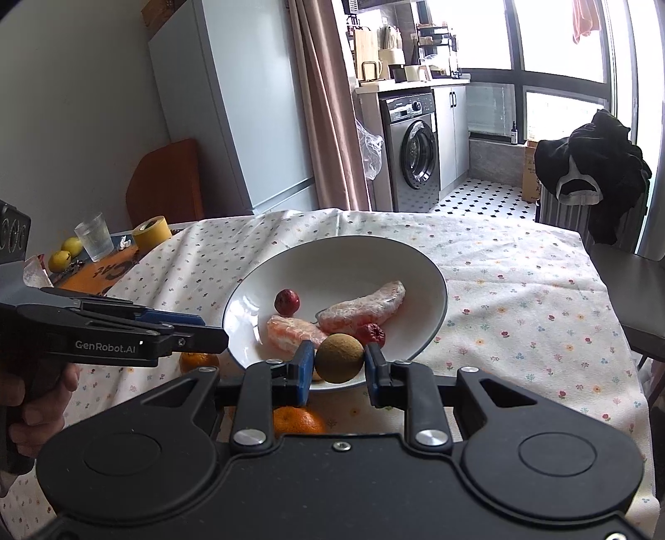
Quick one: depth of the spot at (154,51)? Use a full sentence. The camera is separated from the spot at (154,51) by 90.0 cm.
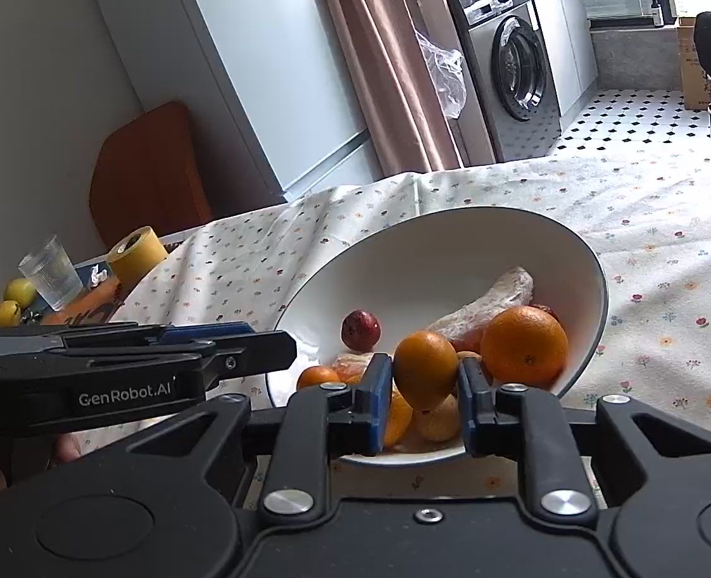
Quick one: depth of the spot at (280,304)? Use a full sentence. The camera is separated from the spot at (280,304) by 40.4 cm.
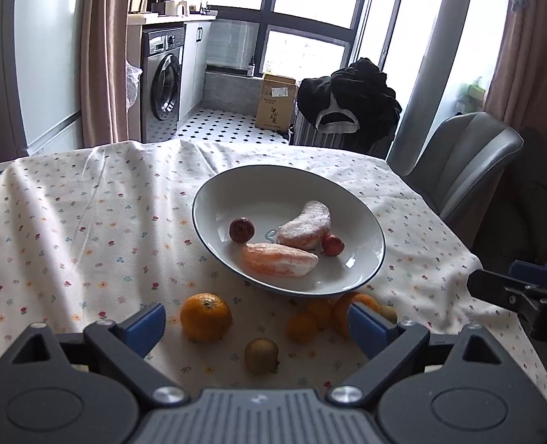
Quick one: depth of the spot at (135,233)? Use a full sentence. The camera is separated from the spot at (135,233) by 30.1 cm.
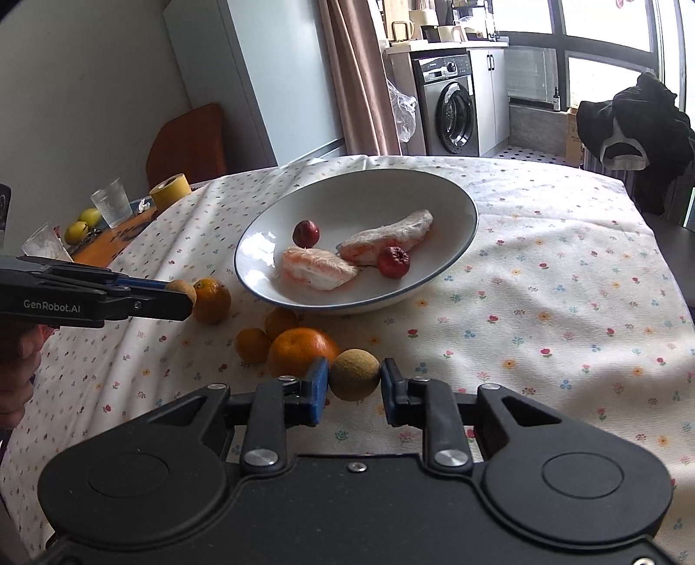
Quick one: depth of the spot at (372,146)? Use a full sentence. The camera is separated from the spot at (372,146) by 120.8 cm.
